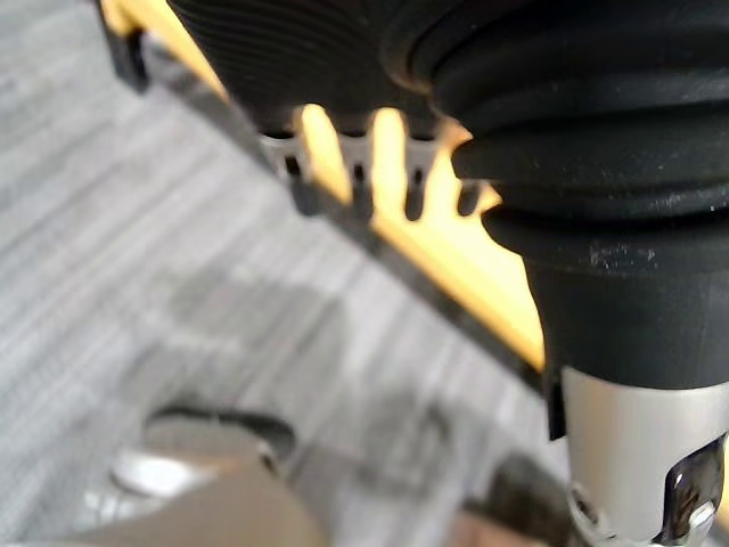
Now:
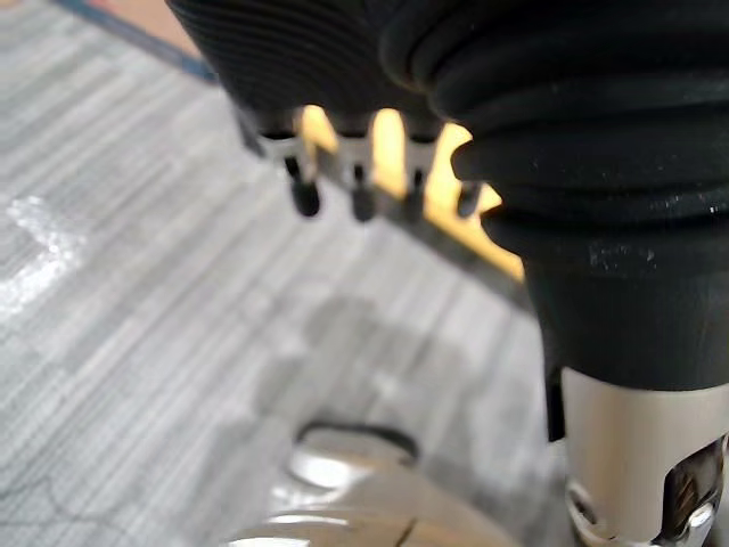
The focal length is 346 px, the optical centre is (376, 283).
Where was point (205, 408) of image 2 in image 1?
[28, 386]
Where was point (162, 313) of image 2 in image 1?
out of view
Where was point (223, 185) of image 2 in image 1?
[85, 118]
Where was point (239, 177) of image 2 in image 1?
[108, 112]
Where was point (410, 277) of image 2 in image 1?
[309, 253]
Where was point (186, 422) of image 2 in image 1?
[0, 401]
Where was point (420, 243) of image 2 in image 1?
[324, 218]
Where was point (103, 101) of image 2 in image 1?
out of view
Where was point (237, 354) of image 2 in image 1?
[80, 324]
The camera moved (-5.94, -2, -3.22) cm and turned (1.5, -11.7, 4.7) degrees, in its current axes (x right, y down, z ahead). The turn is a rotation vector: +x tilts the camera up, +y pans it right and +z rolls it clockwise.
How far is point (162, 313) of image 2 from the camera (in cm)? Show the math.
In image 1: out of view, so can't triangulate
Depth by eye ≈ 54.4 cm
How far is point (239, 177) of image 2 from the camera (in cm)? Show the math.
In image 1: (108, 112)
Lens distortion: small
Corrected for the turn = (108, 112) rotated by (-1.5, 11.7, -4.7) degrees = (198, 160)
Parallax in x = 198 - 239 = -41 px
Pixels from centre = 198 - 376 = -178 px
Depth = (focal length × move right - pixels from centre × move ahead) / parallax = (346 × (-5.94) - (-178) × (-3.22)) / (-41) = (-2055.24 - 573.16) / (-41) = -2628.4 / (-41) = 64.1 cm
